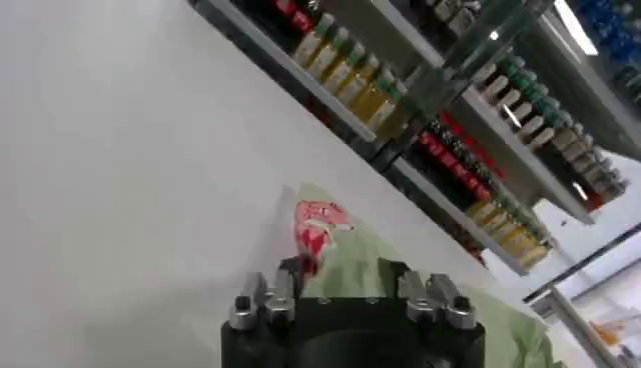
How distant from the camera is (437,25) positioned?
1059 millimetres

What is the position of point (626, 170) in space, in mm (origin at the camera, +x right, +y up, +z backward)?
(1848, 109, -1988)

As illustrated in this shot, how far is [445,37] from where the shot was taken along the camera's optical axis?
1045mm

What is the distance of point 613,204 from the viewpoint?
215.2 cm

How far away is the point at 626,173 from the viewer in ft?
6.584

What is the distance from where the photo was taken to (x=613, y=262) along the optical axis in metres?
2.326

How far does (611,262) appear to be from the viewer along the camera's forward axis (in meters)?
2.328

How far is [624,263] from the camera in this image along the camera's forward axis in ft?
7.640

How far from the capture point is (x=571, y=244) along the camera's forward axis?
233.5 cm

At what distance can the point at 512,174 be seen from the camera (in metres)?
1.375
